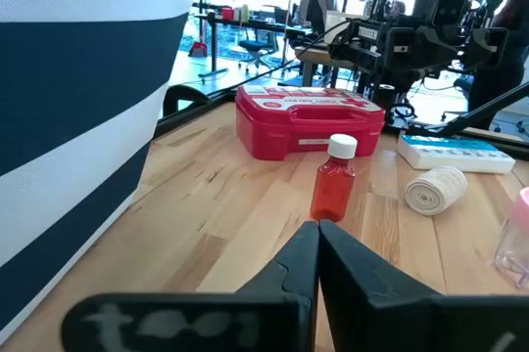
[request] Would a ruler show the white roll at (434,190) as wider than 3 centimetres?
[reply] Yep.
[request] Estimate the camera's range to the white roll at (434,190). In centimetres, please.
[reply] Around 41.8 centimetres.
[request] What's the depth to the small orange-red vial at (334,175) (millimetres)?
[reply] Around 358 millimetres.
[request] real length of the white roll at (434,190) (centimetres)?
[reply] Around 8.7 centimetres.
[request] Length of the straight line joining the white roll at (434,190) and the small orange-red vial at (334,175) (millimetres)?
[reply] Around 154 millimetres.
